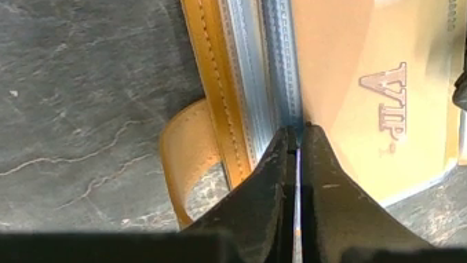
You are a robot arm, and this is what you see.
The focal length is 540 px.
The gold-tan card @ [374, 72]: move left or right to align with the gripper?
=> Left.
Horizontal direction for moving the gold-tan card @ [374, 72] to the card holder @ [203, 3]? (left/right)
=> Left.
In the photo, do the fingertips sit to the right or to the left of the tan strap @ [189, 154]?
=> Right.
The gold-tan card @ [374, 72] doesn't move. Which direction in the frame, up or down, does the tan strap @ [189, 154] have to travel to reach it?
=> Up.
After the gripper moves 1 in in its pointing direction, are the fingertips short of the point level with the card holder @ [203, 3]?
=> No.
